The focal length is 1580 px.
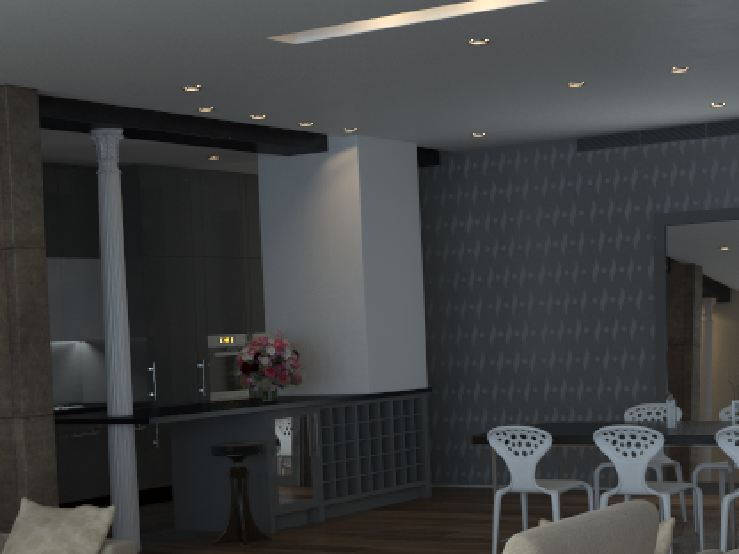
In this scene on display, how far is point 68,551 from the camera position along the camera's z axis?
257 inches

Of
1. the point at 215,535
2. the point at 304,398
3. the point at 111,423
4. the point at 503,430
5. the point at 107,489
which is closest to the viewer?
the point at 503,430

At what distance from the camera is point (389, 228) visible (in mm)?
12931

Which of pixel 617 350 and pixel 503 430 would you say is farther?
pixel 617 350

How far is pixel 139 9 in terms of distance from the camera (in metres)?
7.42

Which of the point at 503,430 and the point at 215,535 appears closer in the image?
the point at 503,430

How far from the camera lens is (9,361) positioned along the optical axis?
30.5ft

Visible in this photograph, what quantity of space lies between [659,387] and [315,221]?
313 centimetres

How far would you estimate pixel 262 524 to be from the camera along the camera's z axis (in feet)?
37.4

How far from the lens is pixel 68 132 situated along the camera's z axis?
1154 centimetres

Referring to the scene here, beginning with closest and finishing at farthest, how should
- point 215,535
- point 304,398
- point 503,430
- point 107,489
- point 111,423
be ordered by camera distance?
point 503,430, point 111,423, point 215,535, point 304,398, point 107,489

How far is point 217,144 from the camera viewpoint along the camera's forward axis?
1190cm

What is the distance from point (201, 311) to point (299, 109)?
12.7ft

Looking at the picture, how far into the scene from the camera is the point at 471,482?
14.1 m

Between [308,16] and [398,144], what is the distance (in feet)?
17.5

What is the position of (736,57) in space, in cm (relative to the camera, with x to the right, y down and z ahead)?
(222, -132, 977)

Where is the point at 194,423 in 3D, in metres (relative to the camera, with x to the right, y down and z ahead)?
(-1.31, 1.10, 11.73)

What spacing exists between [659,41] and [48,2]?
3626 millimetres

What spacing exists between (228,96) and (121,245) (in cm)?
132

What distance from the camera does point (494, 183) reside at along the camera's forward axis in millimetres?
13981

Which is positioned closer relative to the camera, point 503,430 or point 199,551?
point 503,430

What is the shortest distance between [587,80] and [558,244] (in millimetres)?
3421

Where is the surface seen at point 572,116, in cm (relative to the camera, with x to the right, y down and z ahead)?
(154, -121, 1214)
